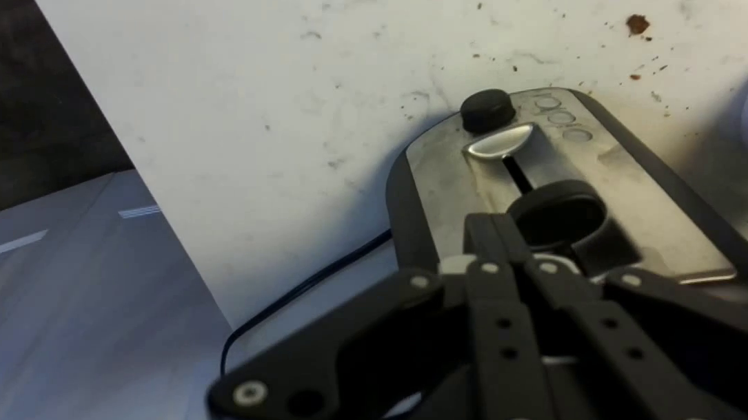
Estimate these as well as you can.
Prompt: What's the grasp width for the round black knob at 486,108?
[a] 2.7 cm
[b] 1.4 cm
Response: a

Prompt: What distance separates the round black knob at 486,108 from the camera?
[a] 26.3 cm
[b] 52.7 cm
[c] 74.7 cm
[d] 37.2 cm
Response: a

